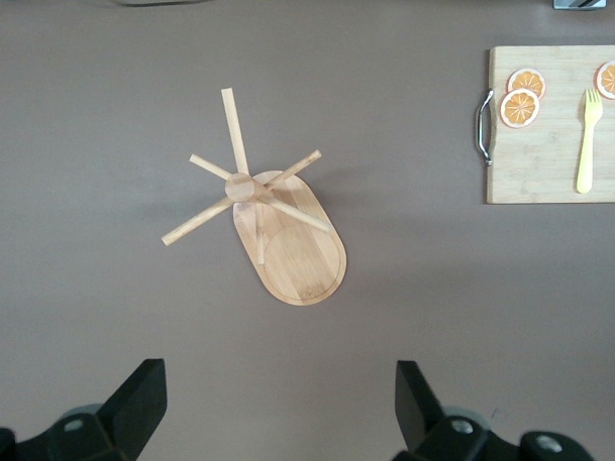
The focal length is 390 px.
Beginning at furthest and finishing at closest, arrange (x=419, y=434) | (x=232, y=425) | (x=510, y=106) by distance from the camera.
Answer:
(x=232, y=425), (x=510, y=106), (x=419, y=434)

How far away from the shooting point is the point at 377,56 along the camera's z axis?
1.981ft

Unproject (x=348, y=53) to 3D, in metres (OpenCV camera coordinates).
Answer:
(0.063, -0.271, 0.602)

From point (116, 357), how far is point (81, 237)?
0.200 m

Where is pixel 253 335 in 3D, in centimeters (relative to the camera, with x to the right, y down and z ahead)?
(-8.6, 16.9, 62.7)

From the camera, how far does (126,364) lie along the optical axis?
624 millimetres

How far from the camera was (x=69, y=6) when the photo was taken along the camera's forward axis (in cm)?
58.4

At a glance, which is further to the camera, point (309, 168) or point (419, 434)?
point (309, 168)

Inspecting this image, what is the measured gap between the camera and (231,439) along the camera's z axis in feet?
2.097

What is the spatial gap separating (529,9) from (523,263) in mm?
396

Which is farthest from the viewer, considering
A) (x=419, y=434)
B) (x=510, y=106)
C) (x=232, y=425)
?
(x=232, y=425)

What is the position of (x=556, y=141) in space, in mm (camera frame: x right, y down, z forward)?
(386, -138, 605)

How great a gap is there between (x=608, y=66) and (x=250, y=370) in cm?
72.9

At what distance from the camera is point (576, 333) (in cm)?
64.4

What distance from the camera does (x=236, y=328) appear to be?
626mm

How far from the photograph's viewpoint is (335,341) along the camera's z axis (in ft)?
2.074

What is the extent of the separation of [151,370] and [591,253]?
2.364 feet

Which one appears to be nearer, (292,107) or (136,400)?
(136,400)

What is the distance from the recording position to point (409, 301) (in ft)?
2.071

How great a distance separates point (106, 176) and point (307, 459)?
22.19 inches

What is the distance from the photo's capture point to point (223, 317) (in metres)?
0.624

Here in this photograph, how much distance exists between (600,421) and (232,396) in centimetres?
61.9

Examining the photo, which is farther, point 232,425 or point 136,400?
point 232,425
